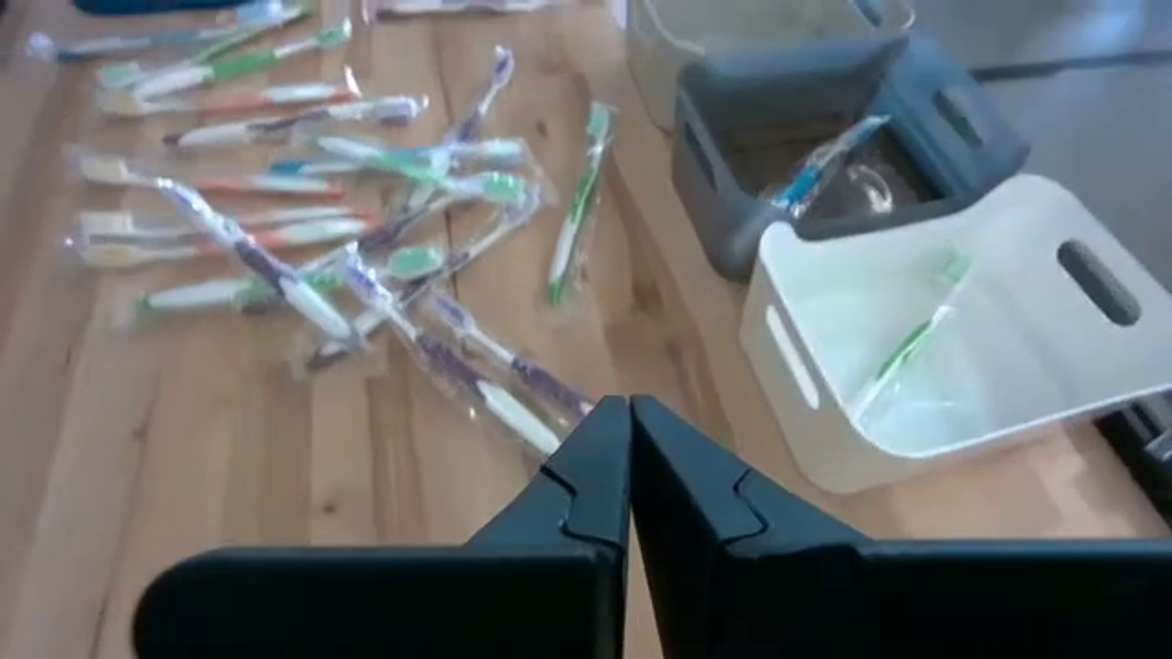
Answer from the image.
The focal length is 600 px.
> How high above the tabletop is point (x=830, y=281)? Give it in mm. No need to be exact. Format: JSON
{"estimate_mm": 19}
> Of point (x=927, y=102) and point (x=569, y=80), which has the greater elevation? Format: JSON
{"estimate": "point (x=927, y=102)"}
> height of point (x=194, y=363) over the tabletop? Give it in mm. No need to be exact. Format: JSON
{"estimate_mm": 0}
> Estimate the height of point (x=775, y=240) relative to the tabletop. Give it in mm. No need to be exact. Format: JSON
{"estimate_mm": 70}
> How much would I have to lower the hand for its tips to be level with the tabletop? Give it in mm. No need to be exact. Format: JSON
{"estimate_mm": 214}
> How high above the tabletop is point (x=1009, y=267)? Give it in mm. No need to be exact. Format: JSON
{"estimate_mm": 29}
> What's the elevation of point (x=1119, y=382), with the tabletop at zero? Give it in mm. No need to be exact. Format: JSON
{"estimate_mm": 38}
